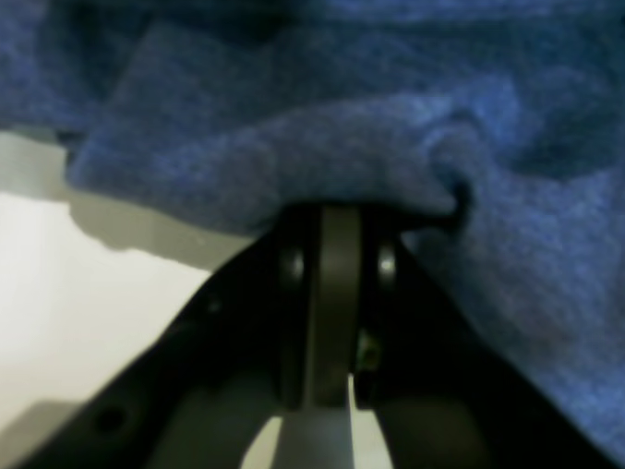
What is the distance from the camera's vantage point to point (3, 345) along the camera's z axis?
0.320 ft

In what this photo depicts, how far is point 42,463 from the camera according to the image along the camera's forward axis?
5.6 cm

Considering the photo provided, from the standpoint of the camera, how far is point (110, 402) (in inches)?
2.54

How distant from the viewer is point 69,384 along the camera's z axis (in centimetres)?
10.1

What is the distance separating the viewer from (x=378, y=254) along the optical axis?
9.4 centimetres

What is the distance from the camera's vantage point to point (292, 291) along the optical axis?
9.3 cm

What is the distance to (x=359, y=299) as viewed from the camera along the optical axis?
0.094 meters

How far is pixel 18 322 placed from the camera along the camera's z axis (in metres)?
0.098
